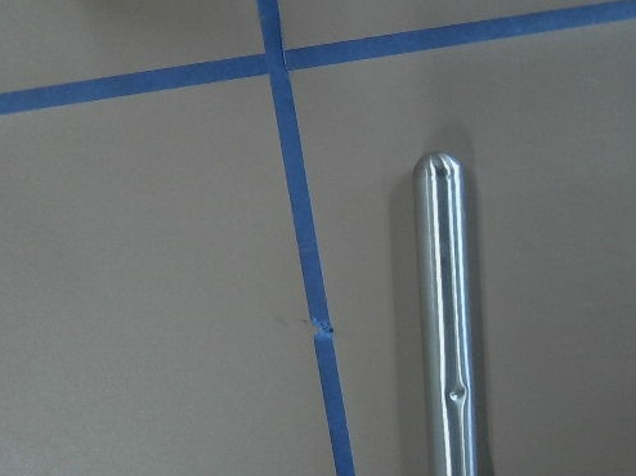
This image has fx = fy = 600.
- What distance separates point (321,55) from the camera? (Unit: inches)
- 11.7 inches
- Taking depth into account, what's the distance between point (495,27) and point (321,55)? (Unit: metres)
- 0.087 metres
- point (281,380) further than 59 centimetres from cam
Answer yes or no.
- No
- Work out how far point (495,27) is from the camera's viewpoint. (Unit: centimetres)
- 29.9 centimetres
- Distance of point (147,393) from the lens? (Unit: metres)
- 0.308 metres
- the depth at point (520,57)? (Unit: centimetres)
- 30.1 centimetres
